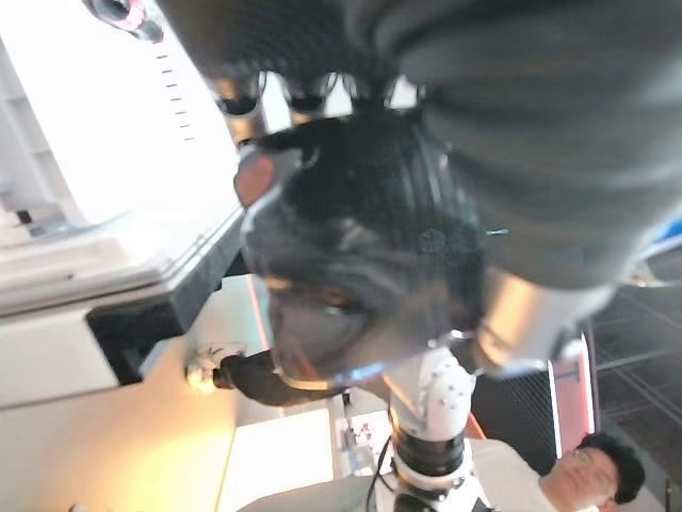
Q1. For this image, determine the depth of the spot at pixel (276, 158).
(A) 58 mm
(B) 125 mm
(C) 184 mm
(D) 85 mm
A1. (D) 85 mm

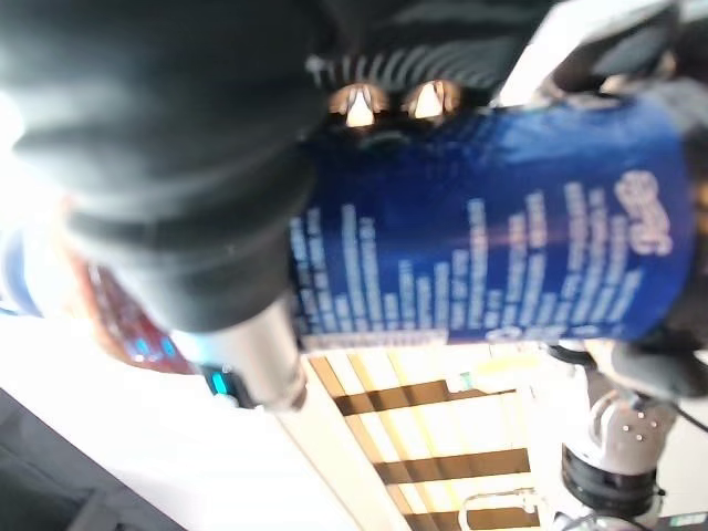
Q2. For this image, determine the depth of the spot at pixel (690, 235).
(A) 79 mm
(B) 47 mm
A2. (A) 79 mm

